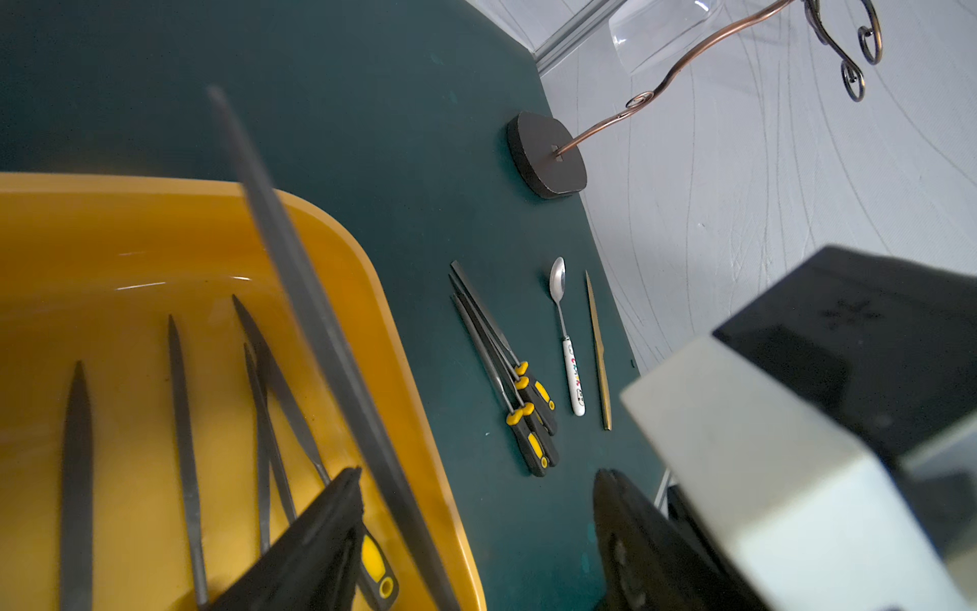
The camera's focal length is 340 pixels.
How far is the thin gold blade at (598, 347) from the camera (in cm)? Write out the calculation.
True size ≈ 21.3 cm
Endpoints: (590, 276), (608, 430)
Size in the image = √((608 - 590)² + (430 - 276)²) = 155 px
Depth = focal length × true size / size in the image = 340 × 21.3 / 155 = 46.7 cm
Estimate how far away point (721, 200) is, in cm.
51.7
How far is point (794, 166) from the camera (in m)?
0.466
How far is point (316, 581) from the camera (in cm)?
7.1
